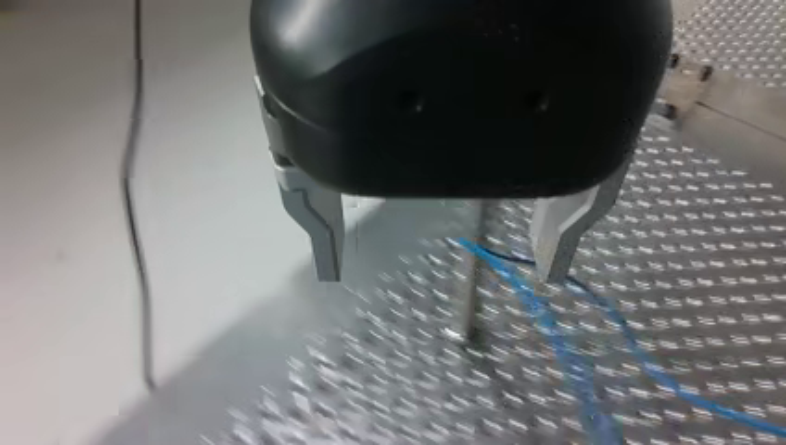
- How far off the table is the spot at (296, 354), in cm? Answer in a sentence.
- It's 0.0 cm up.
